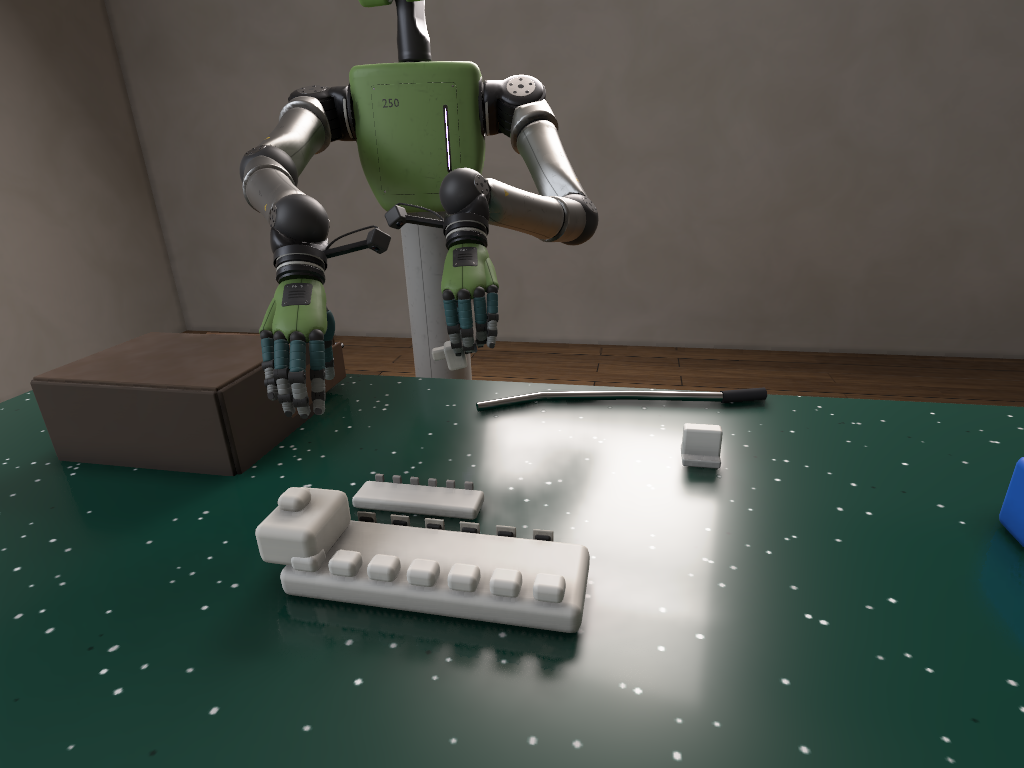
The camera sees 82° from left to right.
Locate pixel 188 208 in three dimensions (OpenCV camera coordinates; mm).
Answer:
(-2151, -1167, 3887)

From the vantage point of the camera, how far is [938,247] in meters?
3.062

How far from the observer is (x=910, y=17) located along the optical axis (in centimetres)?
273.4

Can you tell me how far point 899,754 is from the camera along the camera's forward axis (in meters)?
0.417

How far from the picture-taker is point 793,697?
1.518 ft

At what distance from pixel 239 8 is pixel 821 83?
3.194 m

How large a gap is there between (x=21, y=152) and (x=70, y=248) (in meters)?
0.525

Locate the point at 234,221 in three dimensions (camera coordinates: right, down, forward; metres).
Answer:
(-1.829, -1.071, 3.852)

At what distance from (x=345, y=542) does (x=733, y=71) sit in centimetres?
320.0

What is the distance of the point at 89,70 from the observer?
3418 mm

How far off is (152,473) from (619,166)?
296.7cm

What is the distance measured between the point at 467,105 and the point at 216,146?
10.334 ft

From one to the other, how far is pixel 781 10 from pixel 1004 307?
1.937 metres

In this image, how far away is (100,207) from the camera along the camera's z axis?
11.583ft

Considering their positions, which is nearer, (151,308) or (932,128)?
(932,128)

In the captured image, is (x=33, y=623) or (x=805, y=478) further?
(x=805, y=478)

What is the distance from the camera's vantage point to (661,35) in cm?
296.6

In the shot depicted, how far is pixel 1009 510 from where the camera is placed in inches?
24.94

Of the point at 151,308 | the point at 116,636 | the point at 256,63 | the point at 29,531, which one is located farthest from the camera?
the point at 151,308

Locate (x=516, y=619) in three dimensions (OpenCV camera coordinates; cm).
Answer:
(0.4, 21.4, 53.0)

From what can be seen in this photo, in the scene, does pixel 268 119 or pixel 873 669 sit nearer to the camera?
pixel 873 669

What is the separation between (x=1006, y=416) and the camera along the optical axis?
2.962 ft

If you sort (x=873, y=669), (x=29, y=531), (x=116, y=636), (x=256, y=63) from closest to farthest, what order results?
(x=873, y=669), (x=116, y=636), (x=29, y=531), (x=256, y=63)
